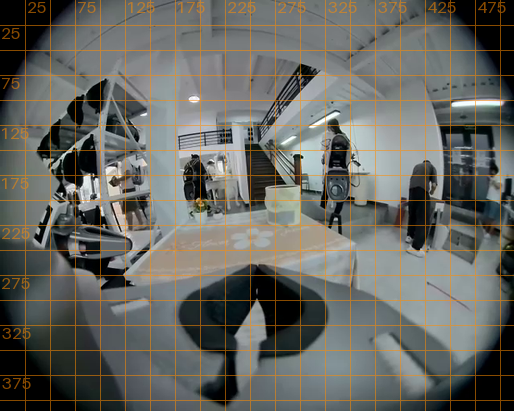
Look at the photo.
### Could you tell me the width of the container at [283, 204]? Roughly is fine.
around 0.17 m

